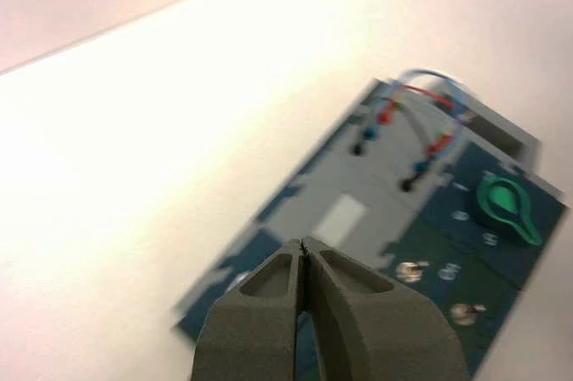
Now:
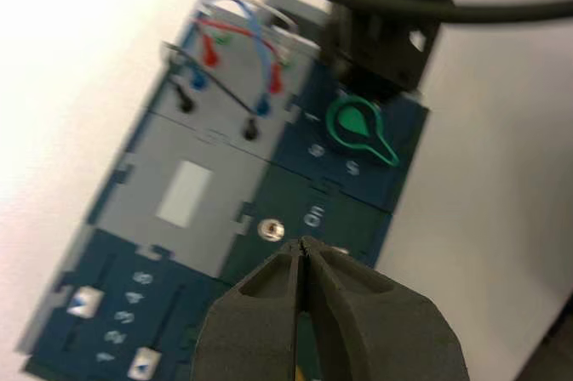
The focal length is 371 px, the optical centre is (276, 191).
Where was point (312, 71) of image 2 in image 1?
[466, 150]
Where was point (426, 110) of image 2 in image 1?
[564, 207]
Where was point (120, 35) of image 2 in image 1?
[296, 83]
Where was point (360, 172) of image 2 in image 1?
[498, 244]
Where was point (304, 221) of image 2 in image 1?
[438, 274]
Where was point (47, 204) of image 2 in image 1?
[204, 200]
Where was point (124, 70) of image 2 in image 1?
[293, 110]
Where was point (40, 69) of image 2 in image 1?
[227, 93]
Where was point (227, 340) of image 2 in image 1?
on the gripper
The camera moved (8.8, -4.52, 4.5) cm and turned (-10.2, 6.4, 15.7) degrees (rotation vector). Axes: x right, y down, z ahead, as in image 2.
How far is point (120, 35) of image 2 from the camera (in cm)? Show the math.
In image 1: (296, 83)
Lens distortion: small
With the camera's turn undone = (296, 83) rotated by (10.2, -6.4, -15.7) degrees = (213, 11)
Disparity in x = 213 - 120 = 93 px
Pixels from centre = 213 - 276 = -63 px
Depth = (focal length · move right - pixels from centre · move ahead) / disparity = (371 · 8.8 - (-63) · 4.5) / 93 = (3264.8 - (-283.5)) / 93 = 3548.3 / 93 = 38.2 cm
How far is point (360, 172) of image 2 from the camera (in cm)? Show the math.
In image 1: (498, 244)
Lens distortion: small
With the camera's turn undone = (498, 244) rotated by (10.2, -6.4, -15.7) degrees = (443, 124)
Disparity in x = 443 - 360 = 83 px
Pixels from centre = 443 - 276 = 167 px
Depth = (focal length · move right - pixels from centre · move ahead) / disparity = (371 · 8.8 - 167 · 4.5) / 83 = (3264.8 - 751.5) / 83 = 2513.3 / 83 = 30.3 cm
